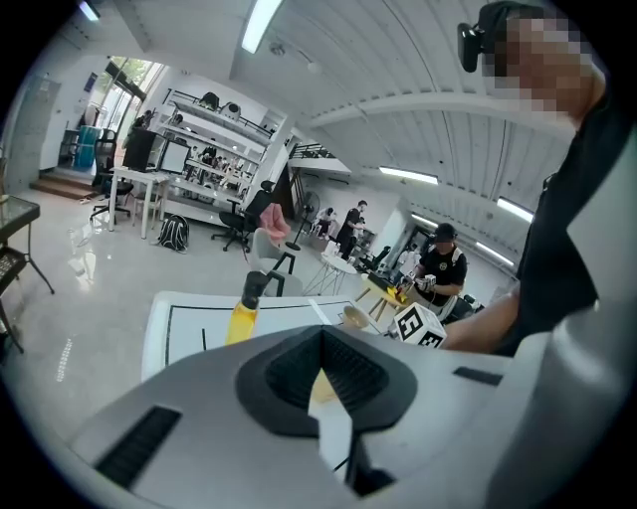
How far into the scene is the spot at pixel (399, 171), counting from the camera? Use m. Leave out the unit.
2.33
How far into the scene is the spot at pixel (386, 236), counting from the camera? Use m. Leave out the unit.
4.61
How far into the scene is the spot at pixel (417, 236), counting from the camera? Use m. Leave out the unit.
4.87
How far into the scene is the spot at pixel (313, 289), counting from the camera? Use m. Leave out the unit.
2.25
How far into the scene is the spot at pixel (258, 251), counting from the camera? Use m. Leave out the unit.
1.08
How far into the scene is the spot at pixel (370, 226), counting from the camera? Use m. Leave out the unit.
4.60
